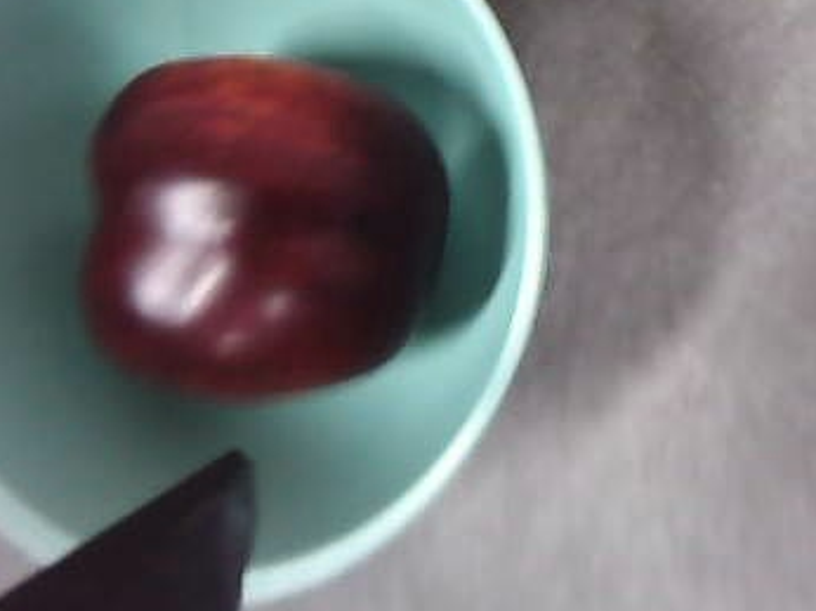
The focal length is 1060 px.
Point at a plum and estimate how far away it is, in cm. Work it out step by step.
Pixel: (265, 227)
Endpoints: (98, 219), (442, 241)
Size in the image = sqrt((442 - 98)^2 + (241 - 219)^2) = 345 px
Real size ≈ 5.9 cm
Depth = focal length * real size / size in the image = 1060 * 5.9 / 345 = 18.1 cm
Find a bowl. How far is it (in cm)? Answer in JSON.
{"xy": [27, 22], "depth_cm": 19.6}
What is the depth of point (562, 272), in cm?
21.6
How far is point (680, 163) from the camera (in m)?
0.210
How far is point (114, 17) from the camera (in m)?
0.205
